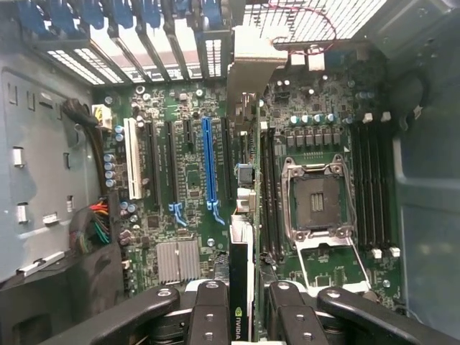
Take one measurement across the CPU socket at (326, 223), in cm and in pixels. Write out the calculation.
True span: about 8.0 cm
Endpoints: (285, 231), (355, 219)
Apparent span = sqrt((355 - 285)^2 + (231 - 219)^2) = 71 px
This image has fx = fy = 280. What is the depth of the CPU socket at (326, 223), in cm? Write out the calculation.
Distance from the camera = focal length * true span / apparent span = 280 * 8.0 / 71 = 31.5 cm
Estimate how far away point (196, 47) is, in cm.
23.1
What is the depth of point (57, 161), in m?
0.237
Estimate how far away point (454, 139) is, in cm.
23.5
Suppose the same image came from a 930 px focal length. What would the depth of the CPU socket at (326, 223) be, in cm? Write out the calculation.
Distance from the camera = focal length * true span / apparent span = 930 * 8.0 / 71 = 104.8 cm
